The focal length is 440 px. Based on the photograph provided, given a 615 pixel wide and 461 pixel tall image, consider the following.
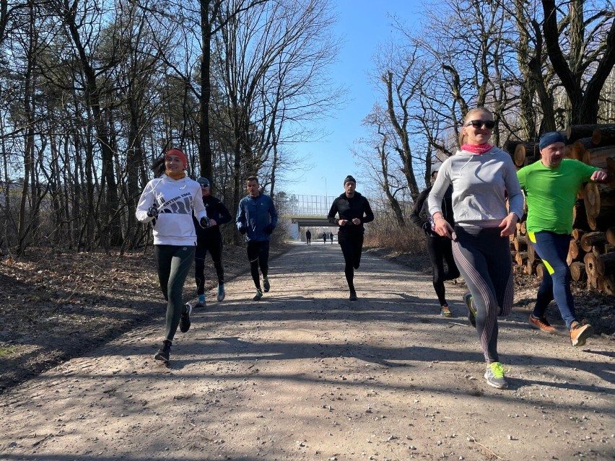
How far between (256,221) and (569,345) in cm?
486

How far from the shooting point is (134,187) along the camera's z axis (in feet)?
47.1

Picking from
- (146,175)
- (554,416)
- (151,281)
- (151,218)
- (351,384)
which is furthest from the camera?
(146,175)

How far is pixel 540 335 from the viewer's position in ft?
15.9

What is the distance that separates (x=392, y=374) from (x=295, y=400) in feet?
3.05

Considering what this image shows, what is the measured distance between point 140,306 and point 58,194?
8.72 m

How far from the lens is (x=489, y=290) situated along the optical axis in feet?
11.2

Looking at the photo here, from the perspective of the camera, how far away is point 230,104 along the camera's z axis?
975 inches

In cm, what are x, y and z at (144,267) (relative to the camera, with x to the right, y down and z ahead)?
(-438, 99, 1189)

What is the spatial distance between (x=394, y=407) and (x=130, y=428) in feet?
5.66

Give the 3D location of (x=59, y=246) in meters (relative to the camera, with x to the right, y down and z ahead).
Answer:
(-7.44, 0.48, 13.30)

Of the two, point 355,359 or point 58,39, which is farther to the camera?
point 58,39

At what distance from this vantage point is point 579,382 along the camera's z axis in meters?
3.40

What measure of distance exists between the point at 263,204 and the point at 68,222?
9251mm

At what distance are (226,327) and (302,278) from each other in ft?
18.5

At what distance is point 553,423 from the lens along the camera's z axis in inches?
108

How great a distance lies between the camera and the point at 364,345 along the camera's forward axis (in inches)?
177

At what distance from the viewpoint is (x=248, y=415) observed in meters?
2.95

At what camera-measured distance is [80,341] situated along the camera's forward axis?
5.18 metres

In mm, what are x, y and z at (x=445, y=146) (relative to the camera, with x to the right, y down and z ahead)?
(6951, -4210, 22297)

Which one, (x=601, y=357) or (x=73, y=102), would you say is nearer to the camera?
(x=601, y=357)

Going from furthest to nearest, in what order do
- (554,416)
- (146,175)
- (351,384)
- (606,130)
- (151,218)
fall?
1. (146,175)
2. (606,130)
3. (151,218)
4. (351,384)
5. (554,416)

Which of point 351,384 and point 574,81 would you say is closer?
point 351,384
